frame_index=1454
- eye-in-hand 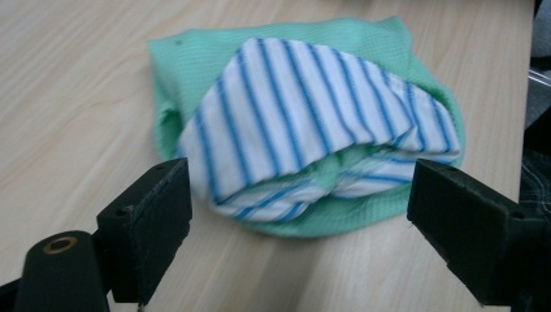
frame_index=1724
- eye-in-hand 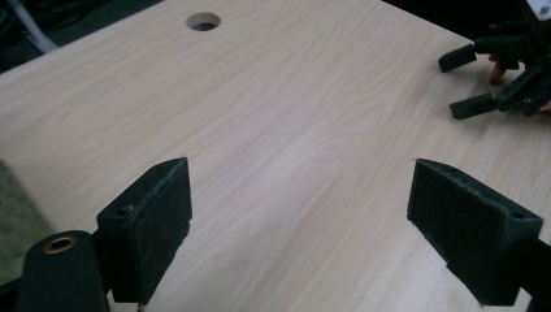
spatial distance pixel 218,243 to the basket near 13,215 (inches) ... 5.8
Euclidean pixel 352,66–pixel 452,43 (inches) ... 6.7
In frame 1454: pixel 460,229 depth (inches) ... 2.8
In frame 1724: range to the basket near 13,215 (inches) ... 7.8
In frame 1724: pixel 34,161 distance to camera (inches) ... 10.6
